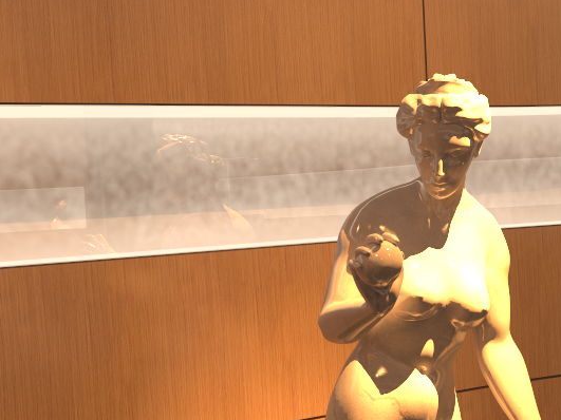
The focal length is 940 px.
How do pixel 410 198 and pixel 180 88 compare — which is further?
pixel 180 88

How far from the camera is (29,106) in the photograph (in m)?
2.33

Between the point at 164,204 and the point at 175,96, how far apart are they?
11.5 inches

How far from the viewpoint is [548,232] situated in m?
3.21

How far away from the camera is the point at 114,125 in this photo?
96.2 inches

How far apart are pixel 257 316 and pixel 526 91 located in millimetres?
1244

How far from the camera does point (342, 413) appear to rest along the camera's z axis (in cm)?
215

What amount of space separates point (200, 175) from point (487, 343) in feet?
2.90

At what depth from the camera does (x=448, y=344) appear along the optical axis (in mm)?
2191

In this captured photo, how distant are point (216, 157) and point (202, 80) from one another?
0.70ft

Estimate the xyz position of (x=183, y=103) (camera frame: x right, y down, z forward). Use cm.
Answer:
(-26, -29, 255)

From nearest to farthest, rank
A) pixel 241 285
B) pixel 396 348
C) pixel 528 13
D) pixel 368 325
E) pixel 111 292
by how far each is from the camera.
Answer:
pixel 368 325
pixel 396 348
pixel 111 292
pixel 241 285
pixel 528 13

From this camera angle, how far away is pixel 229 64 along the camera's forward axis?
2623mm

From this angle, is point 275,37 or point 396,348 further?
point 275,37

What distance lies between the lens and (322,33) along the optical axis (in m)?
2.79

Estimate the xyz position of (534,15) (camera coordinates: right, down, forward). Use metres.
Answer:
(0.84, -0.65, 3.20)

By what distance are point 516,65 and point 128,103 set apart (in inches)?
54.5

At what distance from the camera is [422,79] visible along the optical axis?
2983 millimetres

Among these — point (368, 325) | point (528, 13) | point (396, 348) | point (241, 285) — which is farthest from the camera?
point (528, 13)

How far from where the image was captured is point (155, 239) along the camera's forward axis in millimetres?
2497

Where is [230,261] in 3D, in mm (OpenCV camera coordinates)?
(-139, 143, 2609)

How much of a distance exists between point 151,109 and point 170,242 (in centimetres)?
36

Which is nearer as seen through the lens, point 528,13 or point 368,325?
point 368,325
